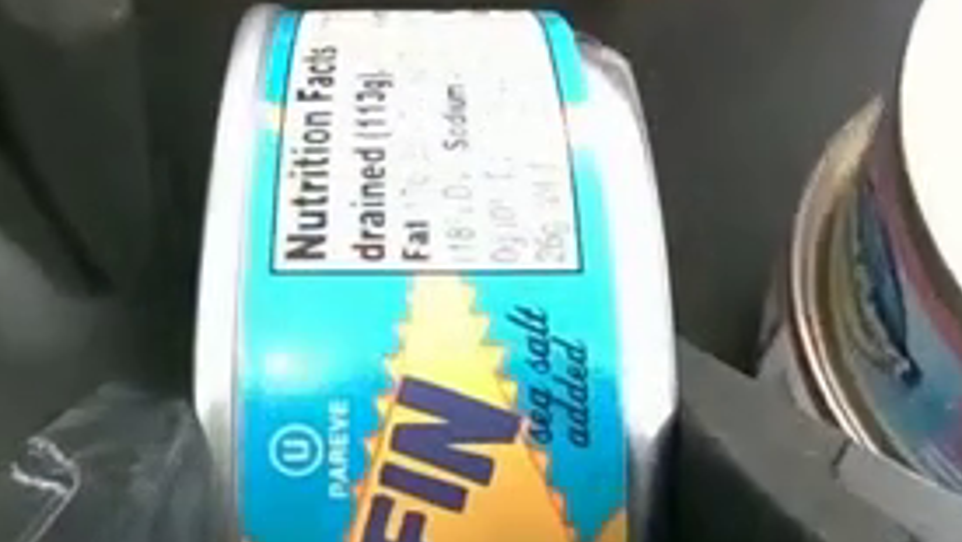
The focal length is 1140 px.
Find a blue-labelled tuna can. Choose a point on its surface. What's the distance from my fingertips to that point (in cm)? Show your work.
Where the fingertips would meet: at (430, 354), depth ≈ 10.9 cm
Blue-labelled tuna can: at (407, 414), depth ≈ 7.6 cm
Ahead = object depth − fingertip depth = 7.6 − 10.9 = -3.3 cm
Right of the fingertips ≈ -0.5 cm
Down from the fingertips ≈ -0.2 cm
Total distance = √(ahead² + right² + down²) = √((-3.3)² + (-0.5)² + (-0.2)²) = 3.3 cm
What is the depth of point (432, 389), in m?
0.076
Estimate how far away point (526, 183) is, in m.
0.083
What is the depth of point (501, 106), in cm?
8.9
